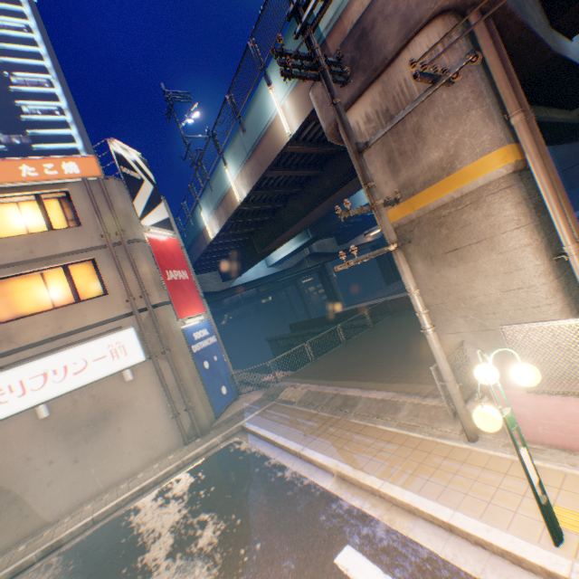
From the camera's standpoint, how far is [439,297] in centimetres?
720

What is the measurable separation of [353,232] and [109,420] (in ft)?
101

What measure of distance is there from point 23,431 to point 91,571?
17.9 ft

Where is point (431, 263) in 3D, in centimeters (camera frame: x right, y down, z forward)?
(347, -63, 710)

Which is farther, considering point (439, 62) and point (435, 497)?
point (439, 62)

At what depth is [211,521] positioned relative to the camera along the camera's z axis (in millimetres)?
6762

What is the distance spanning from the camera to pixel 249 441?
1009 cm

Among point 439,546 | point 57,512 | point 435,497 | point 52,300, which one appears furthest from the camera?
point 52,300

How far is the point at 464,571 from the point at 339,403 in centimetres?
568

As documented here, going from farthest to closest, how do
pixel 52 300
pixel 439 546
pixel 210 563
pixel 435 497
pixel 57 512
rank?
pixel 52 300 → pixel 57 512 → pixel 210 563 → pixel 435 497 → pixel 439 546

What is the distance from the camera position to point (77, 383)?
1038 centimetres

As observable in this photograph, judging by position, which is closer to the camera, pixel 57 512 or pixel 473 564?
pixel 473 564

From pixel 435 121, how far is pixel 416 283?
369 cm

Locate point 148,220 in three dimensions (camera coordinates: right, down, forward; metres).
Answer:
(-6.76, -3.33, 13.91)

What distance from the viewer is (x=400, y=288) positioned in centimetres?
3259

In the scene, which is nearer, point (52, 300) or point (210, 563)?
point (210, 563)

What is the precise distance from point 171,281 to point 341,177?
9415mm

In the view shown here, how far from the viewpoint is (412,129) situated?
6.45 metres

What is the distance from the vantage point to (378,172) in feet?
24.3

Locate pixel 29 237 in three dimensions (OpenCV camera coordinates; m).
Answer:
(-9.70, -1.94, 10.80)

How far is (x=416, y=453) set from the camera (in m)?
5.98

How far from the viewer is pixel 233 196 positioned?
49.7 feet

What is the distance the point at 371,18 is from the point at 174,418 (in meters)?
14.1
